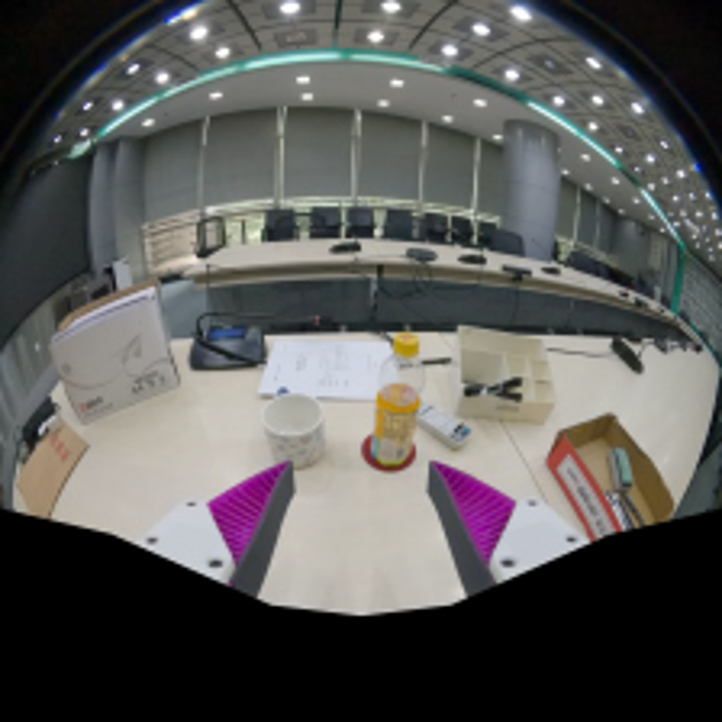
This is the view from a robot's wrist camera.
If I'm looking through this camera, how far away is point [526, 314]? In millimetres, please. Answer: Approx. 2105 mm.
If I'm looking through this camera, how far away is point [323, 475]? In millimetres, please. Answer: Approx. 401 mm.
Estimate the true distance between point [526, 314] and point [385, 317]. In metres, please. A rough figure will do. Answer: Approx. 1.25 m.
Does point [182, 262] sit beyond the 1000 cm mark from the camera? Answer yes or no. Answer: No.
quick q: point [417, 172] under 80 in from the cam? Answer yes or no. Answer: No.
